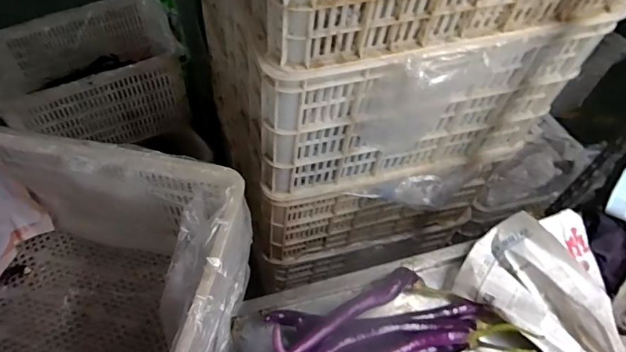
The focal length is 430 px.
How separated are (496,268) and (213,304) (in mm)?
441

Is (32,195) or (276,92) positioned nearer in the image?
(276,92)

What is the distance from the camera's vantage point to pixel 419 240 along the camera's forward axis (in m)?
1.312

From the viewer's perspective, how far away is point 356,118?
0.777m

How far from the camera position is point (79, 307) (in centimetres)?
85.4

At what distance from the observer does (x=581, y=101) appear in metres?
2.488

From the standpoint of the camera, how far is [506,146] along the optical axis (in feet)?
3.463

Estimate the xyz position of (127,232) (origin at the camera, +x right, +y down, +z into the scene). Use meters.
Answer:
(-0.433, 0.132, 0.930)

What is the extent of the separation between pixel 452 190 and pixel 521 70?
275mm

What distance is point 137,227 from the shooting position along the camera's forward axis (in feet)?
2.990

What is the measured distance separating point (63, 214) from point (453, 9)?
2.929 feet

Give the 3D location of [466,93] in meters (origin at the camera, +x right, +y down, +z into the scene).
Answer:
(0.267, -0.145, 0.846)

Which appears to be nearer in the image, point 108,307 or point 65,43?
point 108,307

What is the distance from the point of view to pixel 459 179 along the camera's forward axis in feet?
3.285

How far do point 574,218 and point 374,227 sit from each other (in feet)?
1.720

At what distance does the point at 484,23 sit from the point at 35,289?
3.352 ft

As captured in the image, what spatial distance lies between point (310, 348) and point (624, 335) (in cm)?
43.5

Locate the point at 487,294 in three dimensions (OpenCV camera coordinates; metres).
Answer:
(0.253, 0.179, 0.678)

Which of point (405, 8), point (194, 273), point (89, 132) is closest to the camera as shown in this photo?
point (194, 273)

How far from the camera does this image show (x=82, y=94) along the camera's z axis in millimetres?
1326

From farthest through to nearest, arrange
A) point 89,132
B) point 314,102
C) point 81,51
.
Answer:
point 81,51 → point 89,132 → point 314,102

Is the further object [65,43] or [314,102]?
[65,43]

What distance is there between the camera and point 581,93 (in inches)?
95.33
